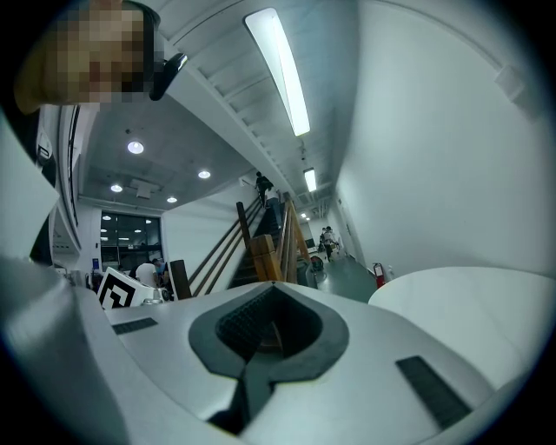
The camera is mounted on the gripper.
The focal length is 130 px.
How far does the camera sit from the surface at [375, 162]? Roughly is fine. Don't use digits.
Answer: One hundred eight centimetres.
the camera and the surface at [386, 230] less than 84 centimetres apart? Yes or no?
Answer: No.
How far into the scene is the surface at [395, 169], counting from the camera? Roughly is fine. Don't use digits.
Answer: Eighty-two centimetres.
